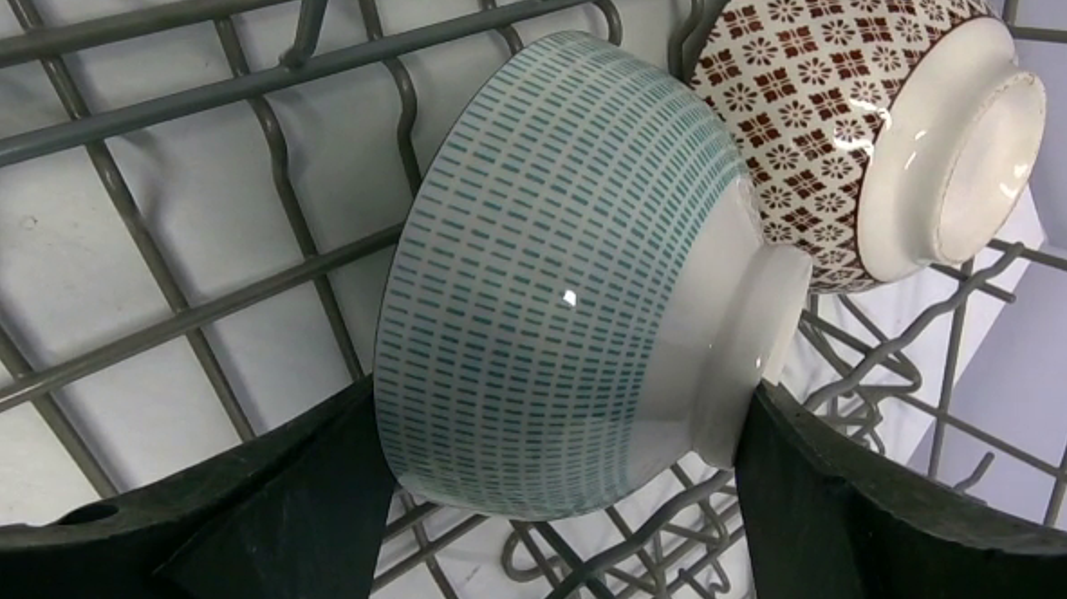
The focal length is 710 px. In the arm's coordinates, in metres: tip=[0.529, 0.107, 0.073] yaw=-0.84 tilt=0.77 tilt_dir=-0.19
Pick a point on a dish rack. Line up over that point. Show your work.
Dish rack: at (674, 558)
Where the gripper would land: (564, 385)
Offset right in the image: about 0.089 m
Offset up in the image: about -0.147 m
Image right, in the arm's axes = (cos(yaw), sin(yaw)) = (cos(-0.84), sin(-0.84)) = (0.667, -0.745)
Image up, in the arm's axes = (-sin(yaw), cos(yaw)) = (0.745, 0.667)
Move = offset right * image right + offset up * image up = 0.089 * (0.667, -0.745) + (-0.147) * (0.745, 0.667) = (-0.050, -0.164) m
Goal = tip + move = (0.529, 0.107) + (-0.050, -0.164) = (0.479, -0.057) m
Length of the move = sqrt((-0.050)^2 + (-0.164)^2) = 0.171 m
Lined up before moving (within 0.02 m)? 0.171 >= 0.02, so no
